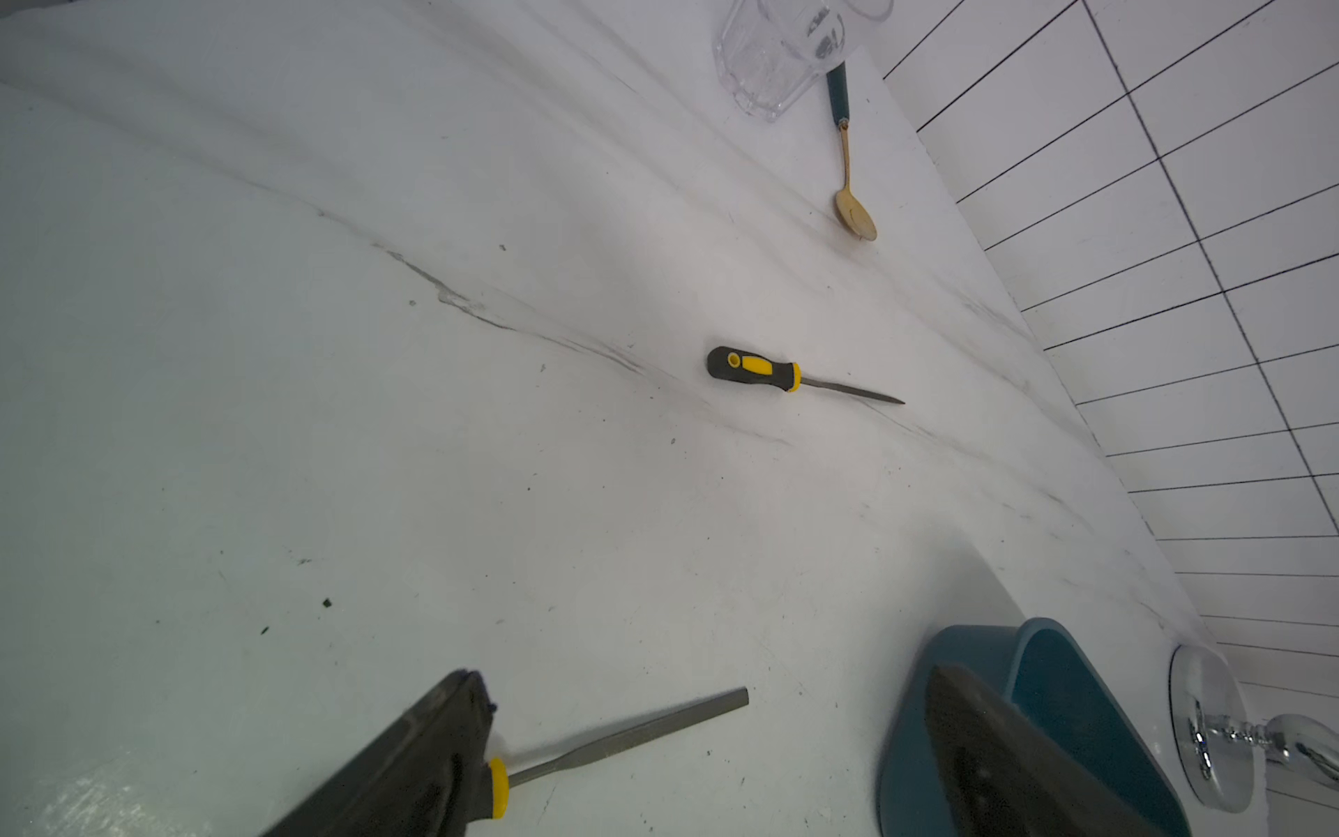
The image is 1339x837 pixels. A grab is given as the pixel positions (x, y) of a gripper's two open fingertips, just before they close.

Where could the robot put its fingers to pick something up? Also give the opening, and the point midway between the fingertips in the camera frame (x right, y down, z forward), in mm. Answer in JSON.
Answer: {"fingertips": [[746, 342], [750, 405]], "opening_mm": 35, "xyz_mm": [35, -25, 272]}

